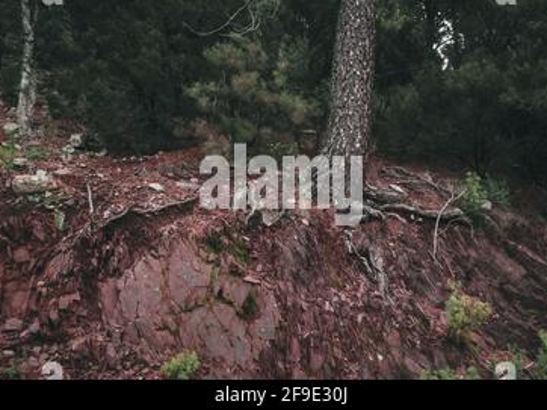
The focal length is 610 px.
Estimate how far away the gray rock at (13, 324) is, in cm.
664.1
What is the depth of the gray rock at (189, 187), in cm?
841.4
